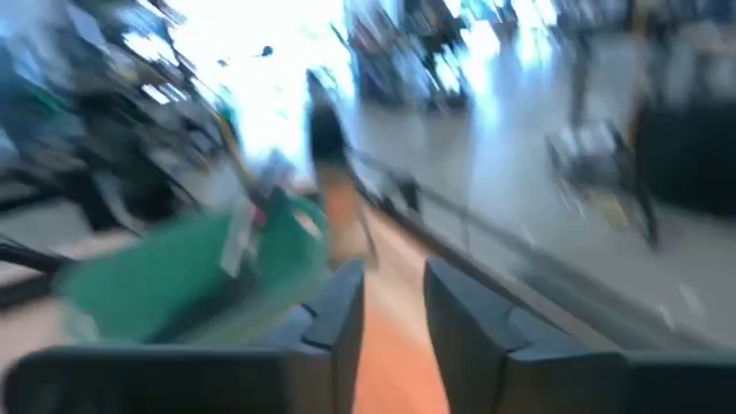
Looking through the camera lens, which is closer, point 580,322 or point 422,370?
point 422,370

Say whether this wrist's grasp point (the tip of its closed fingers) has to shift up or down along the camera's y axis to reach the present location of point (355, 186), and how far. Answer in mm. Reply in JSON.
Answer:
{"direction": "up", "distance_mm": 50}

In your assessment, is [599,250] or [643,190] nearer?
[599,250]

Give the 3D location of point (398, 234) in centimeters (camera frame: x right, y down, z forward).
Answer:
(5.8, 4.3, 63.3)

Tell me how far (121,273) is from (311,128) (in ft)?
0.964

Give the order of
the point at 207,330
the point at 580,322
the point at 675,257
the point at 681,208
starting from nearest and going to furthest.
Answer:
the point at 207,330 < the point at 580,322 < the point at 675,257 < the point at 681,208

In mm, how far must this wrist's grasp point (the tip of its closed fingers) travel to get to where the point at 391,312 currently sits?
374

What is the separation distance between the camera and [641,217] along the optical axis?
1.982m

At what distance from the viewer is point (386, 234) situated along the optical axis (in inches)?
25.13

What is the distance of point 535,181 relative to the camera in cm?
254.2

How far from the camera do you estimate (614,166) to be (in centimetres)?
232.9

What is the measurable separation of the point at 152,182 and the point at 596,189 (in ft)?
8.209

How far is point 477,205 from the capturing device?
92.06 inches

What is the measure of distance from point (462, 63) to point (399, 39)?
2.352ft

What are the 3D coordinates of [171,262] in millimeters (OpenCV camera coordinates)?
(-256, 72, 491)

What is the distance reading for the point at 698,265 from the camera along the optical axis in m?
1.617

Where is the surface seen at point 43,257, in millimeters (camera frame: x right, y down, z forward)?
(-513, 77, 587)

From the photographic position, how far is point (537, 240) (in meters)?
1.937

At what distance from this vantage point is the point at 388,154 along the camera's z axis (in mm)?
3344

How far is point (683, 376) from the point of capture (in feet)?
0.115

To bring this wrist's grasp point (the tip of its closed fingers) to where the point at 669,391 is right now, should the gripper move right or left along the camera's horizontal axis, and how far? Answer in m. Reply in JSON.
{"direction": "right", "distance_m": 0.019}

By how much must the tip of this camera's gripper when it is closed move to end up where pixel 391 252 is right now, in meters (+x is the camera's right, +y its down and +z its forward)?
(0.032, 0.050, 0.477)

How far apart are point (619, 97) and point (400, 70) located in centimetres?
213.9

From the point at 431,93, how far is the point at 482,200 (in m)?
2.087

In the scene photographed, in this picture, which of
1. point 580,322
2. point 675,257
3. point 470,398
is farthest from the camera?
point 675,257

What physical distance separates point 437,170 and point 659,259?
5.019 ft

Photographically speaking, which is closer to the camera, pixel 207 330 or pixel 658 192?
pixel 207 330
